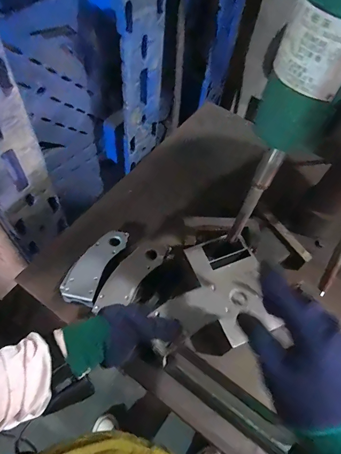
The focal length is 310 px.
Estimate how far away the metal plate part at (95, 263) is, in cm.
66.3
